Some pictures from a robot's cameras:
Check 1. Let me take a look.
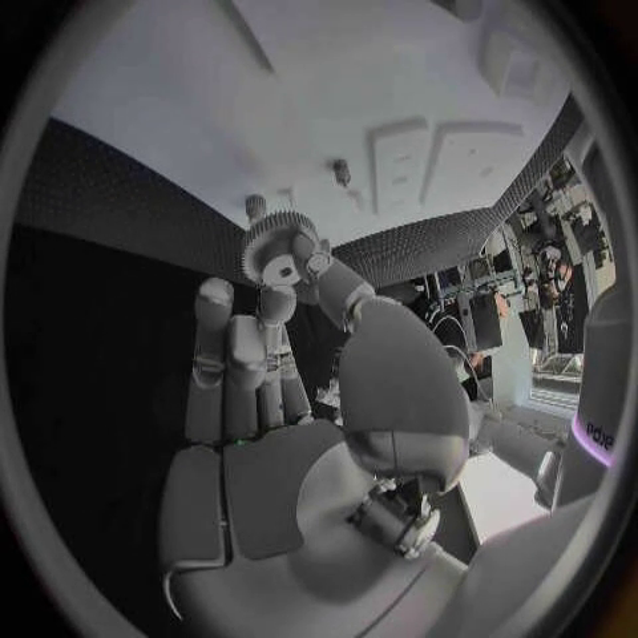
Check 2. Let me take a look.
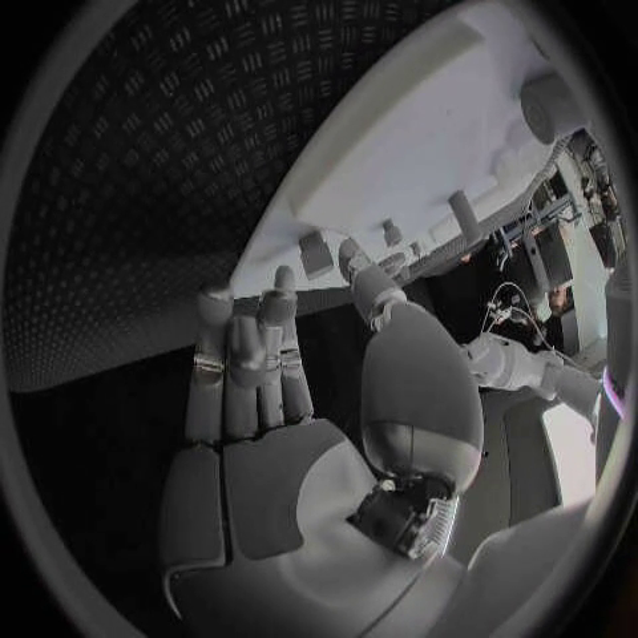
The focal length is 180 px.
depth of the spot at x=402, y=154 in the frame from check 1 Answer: About 12.6 centimeters from the camera.
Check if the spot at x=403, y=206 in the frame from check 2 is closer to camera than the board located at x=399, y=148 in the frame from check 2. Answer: Nope
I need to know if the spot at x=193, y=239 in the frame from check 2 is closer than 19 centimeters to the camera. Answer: Yep
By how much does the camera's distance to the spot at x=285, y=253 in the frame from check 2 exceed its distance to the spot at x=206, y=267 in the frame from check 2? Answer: About 2.1 centimeters further away.
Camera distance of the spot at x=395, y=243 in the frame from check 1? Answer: It's 33.0 centimeters away.
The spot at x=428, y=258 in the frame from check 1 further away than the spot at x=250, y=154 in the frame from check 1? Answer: Yep
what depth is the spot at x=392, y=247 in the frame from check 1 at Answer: 34.6 centimeters.
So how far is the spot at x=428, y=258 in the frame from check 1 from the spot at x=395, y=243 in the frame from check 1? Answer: That's roughly 19.5 centimeters.
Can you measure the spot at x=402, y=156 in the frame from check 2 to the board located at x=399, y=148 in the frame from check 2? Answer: Best guess: 0.6 centimeters.
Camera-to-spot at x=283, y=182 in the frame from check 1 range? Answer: Roughly 15.3 centimeters from the viewpoint.
